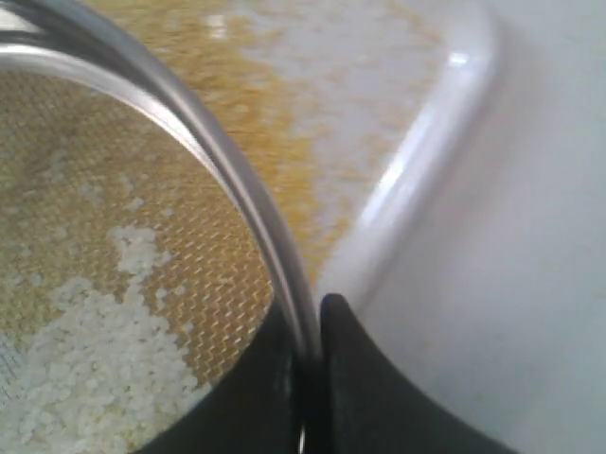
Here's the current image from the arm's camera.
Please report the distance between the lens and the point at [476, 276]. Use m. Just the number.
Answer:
0.194
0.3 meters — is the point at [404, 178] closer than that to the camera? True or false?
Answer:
True.
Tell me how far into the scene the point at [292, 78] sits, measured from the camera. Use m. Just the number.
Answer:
0.192
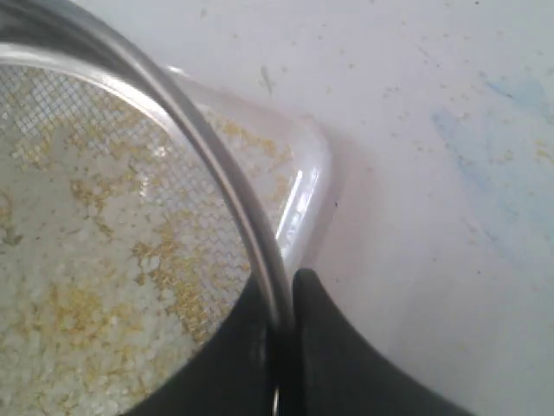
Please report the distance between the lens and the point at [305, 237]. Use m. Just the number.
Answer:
0.205
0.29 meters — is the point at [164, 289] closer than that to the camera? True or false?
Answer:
True.
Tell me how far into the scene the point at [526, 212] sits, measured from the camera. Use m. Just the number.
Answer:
0.198
